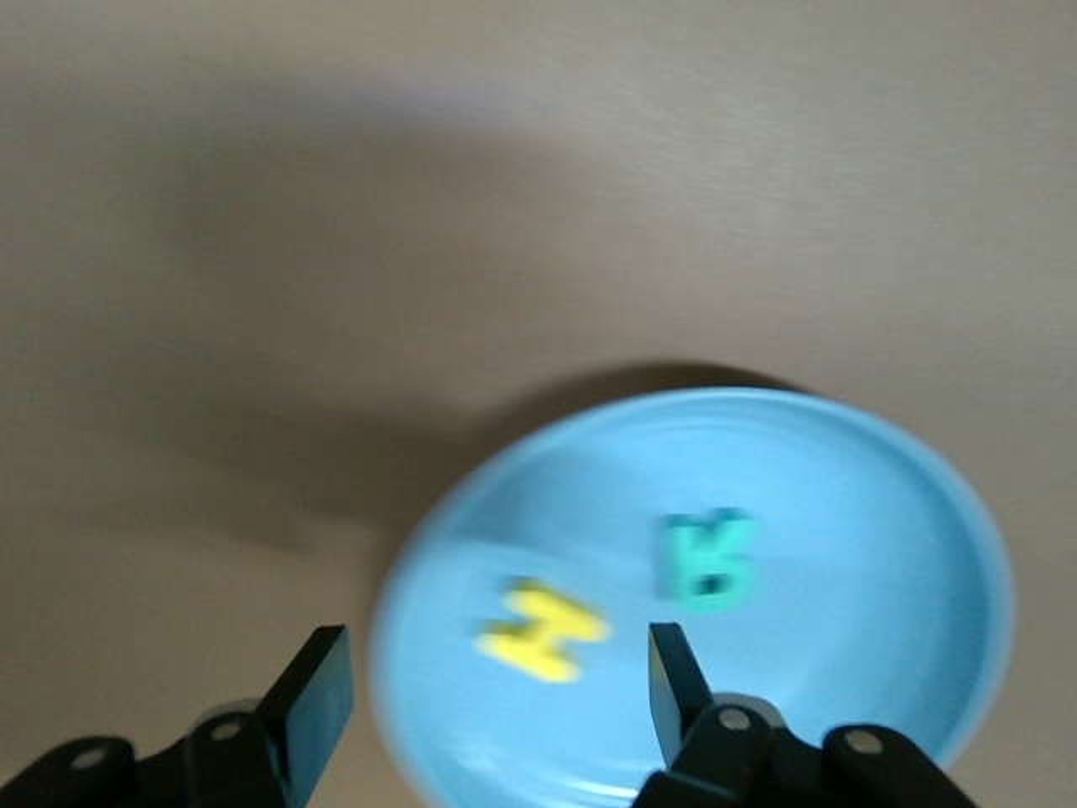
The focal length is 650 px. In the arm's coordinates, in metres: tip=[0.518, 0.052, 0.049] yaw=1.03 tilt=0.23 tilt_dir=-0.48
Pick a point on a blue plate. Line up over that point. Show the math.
Blue plate: at (828, 564)
Where the gripper would land: (504, 544)
Error right in the picture ~ 0.107 m
Error up in the picture ~ -0.014 m
Picture right, in the arm's axes = (cos(yaw), sin(yaw)) = (cos(1.03), sin(1.03)) = (0.515, 0.857)
Picture up, in the arm's axes = (-sin(yaw), cos(yaw)) = (-0.857, 0.515)
Move = error right * picture right + error up * picture up = 0.107 * (0.515, 0.857) + (-0.014) * (-0.857, 0.515) = (0.067, 0.084) m
Goal = tip + move = (0.518, 0.052) + (0.067, 0.084) = (0.585, 0.136) m
Length of the move = sqrt(0.067**2 + 0.084**2) = 0.107 m
Already lined up (within 0.02 m)? 0.107 >= 0.02, so no
